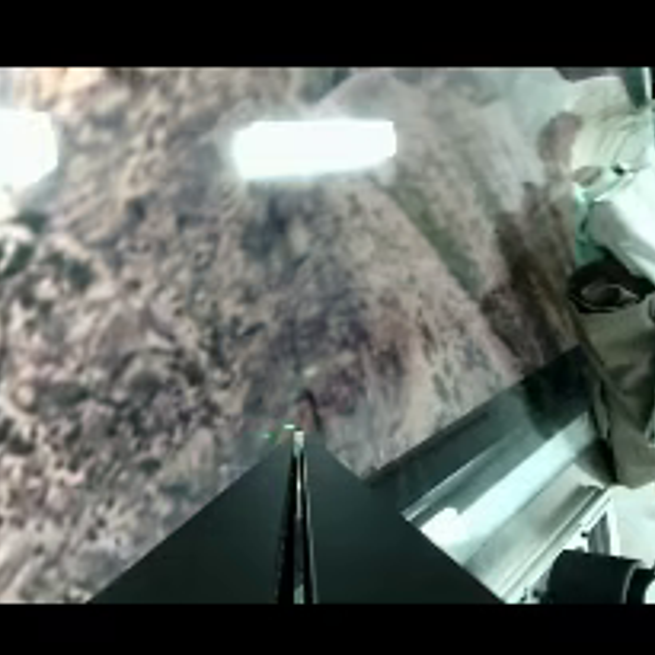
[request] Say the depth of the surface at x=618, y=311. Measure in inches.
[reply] 28.7 inches
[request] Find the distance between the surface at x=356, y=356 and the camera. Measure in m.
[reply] 0.542 meters
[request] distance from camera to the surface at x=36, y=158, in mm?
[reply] 346 millimeters
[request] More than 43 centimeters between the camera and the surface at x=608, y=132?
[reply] yes
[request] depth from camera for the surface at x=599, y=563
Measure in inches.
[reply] 28.6 inches
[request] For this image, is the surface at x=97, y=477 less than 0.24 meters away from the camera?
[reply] no
